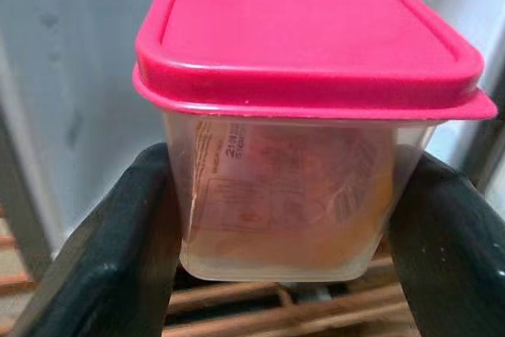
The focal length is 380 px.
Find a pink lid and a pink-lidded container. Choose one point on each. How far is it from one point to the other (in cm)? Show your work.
Pink lid: at (254, 30), depth ≈ 7.7 cm
Pink-lidded container: at (301, 76), depth ≈ 5.9 cm
Difference across the image ≈ 1.4 cm
Depth difference = 7.7 - 5.9 = 1.8 cm
Straight-line distance = sqrt(difference across the image^2 + depth difference^2) = sqrt(1.4^2 + 1.8^2) = 2.3 cm
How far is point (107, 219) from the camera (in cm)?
6.3
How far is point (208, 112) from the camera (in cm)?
6.0
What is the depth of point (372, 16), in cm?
8.7
